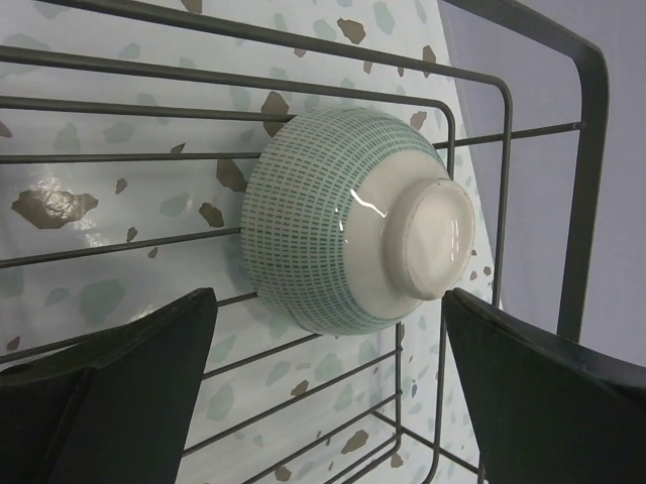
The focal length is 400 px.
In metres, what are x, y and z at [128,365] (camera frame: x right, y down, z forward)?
(-0.045, 0.026, 0.087)

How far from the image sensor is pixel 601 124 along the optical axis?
160 mm

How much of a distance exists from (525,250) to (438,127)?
157 millimetres

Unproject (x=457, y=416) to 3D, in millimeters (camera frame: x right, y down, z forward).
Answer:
(115, 154, 360)

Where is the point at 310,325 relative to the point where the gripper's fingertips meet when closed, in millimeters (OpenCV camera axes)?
(-8, 16, 24)

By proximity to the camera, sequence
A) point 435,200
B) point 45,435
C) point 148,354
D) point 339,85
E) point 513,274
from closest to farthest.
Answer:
1. point 45,435
2. point 148,354
3. point 435,200
4. point 339,85
5. point 513,274

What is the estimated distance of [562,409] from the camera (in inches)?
2.85

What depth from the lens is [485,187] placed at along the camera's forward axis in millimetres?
328

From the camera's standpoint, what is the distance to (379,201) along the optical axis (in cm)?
14.7

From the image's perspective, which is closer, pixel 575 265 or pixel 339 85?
pixel 575 265

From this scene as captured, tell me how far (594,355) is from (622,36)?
0.755 feet

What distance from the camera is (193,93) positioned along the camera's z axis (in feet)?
0.542

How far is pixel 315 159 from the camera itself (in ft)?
0.494

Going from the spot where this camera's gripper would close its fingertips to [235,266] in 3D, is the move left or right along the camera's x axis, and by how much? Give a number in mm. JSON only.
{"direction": "left", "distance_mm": 44}

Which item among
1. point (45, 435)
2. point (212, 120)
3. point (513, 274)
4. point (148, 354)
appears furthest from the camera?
point (513, 274)

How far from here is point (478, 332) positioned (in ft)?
0.370

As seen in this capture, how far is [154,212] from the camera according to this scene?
0.163 meters

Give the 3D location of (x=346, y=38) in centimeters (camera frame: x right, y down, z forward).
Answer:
(0.8, -11.3, 21.3)

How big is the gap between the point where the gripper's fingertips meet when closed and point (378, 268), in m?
0.022

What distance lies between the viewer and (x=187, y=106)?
0.164m

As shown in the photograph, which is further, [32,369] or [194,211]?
[194,211]

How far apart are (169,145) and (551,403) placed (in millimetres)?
157

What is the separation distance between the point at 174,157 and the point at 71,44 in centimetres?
5.0

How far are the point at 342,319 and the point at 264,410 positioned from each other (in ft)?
0.290

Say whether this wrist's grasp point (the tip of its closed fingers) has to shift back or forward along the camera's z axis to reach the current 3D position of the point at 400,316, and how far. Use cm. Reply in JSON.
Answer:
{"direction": "forward", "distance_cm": 2.6}

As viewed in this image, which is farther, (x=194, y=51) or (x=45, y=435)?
(x=194, y=51)

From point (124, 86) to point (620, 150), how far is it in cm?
29.1
